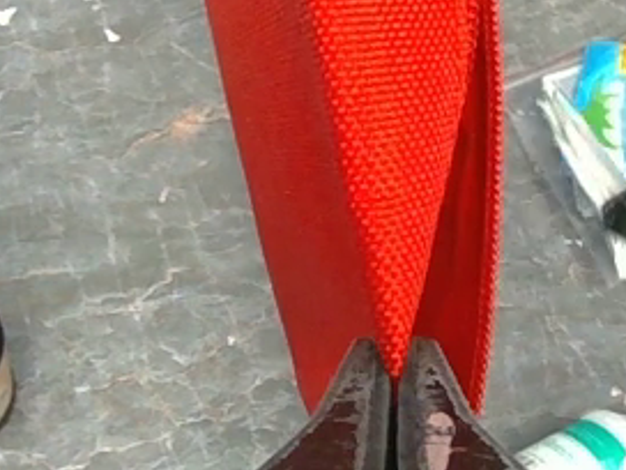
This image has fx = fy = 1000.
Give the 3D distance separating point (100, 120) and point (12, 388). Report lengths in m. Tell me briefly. Estimated: 0.126 metres.
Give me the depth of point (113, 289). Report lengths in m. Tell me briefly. Roughly 0.422 metres.
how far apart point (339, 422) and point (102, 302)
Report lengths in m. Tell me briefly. Around 0.322 metres, point to point.
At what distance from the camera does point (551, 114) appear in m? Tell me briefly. It's 0.493 metres away.
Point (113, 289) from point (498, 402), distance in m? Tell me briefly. Looks like 0.171 metres.
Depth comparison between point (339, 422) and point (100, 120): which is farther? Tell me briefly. The more distant is point (100, 120).
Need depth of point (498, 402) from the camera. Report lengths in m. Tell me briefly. Roughly 0.431 metres from the viewpoint.
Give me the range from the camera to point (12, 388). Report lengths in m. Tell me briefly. Estimated at 0.396 metres.
